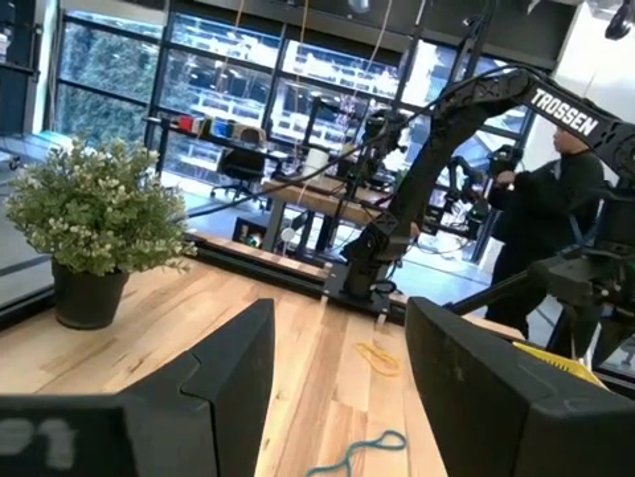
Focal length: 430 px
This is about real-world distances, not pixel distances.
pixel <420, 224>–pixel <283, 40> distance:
3.9 m.
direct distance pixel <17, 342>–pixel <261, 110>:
4.1 m.
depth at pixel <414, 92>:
4.1 m.
